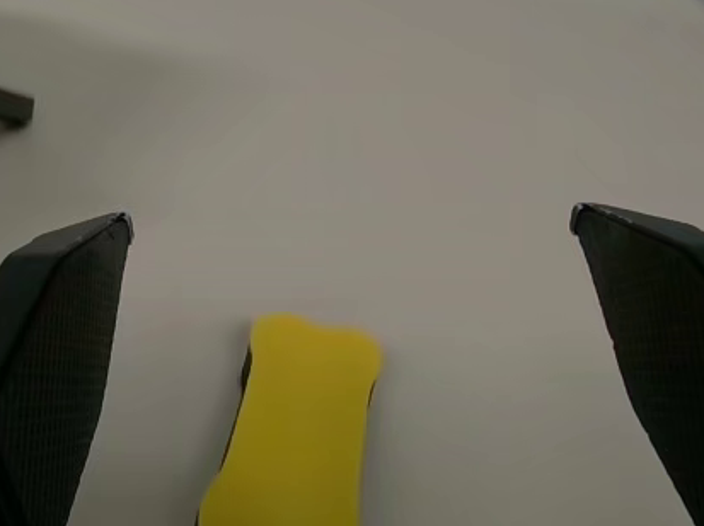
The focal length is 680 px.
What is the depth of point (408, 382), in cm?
20.3
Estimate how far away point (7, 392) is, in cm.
6.3
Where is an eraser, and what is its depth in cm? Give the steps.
Location: (295, 445)
Edges: (227, 442), (364, 460)
Size in pixels = √((364 - 227)² + (460 - 442)²) = 138 px
Actual size ≈ 3.6 cm
Depth = focal length · actual size / size in pixels = 680 · 3.6 / 138 = 17.7 cm
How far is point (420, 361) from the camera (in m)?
0.208
